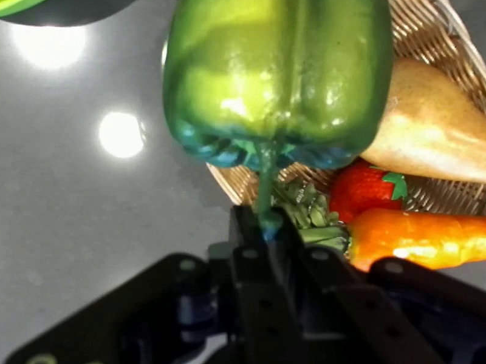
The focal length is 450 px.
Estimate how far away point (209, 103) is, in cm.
14.2
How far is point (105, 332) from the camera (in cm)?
9.3
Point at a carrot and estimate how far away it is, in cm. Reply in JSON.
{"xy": [454, 236], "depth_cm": 25.1}
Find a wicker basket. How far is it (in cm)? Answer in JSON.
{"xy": [424, 14], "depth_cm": 25.3}
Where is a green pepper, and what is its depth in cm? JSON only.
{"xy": [277, 64], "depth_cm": 13.5}
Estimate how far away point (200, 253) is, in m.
0.359
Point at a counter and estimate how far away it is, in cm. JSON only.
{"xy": [34, 313], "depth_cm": 38.4}
